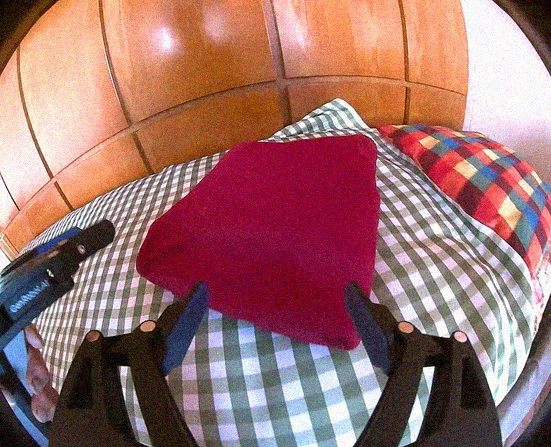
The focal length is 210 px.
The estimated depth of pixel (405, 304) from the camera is 6.4 inches.
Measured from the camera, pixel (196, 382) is 5.3 inches away.
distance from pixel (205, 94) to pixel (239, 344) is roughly 18.4 inches
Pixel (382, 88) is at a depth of 17.4 inches.
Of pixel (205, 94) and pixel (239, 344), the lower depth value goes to pixel (239, 344).
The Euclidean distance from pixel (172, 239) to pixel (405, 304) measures 9.0 inches.
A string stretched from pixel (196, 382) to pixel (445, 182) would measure 15.5 inches.
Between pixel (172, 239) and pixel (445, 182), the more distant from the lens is pixel (445, 182).
